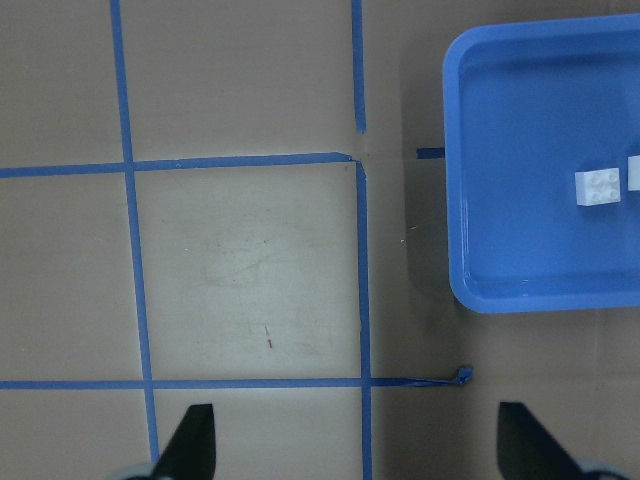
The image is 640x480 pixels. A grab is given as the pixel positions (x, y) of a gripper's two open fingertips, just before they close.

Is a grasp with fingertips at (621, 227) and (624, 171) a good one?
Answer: No

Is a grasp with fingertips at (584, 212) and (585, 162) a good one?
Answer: Yes

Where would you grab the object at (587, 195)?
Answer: [[564, 190], [622, 183]]

